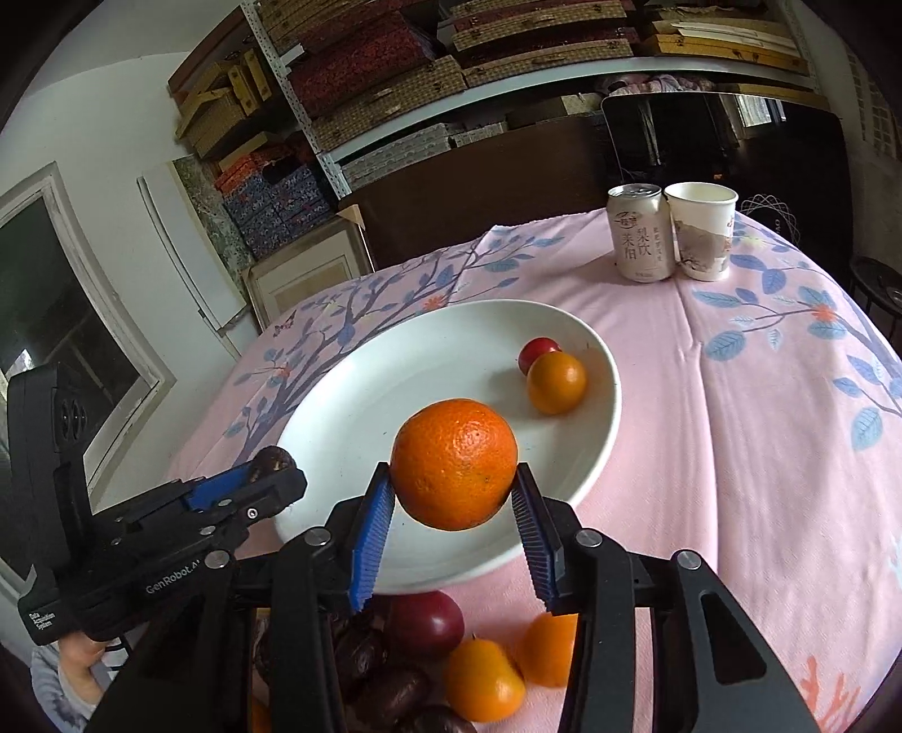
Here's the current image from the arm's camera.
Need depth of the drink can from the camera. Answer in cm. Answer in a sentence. The drink can sits about 25 cm away.
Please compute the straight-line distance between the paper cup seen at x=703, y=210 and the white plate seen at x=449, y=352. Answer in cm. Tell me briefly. Roughly 26 cm in a straight line.
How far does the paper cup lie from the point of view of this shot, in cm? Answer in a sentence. The depth is 21 cm.
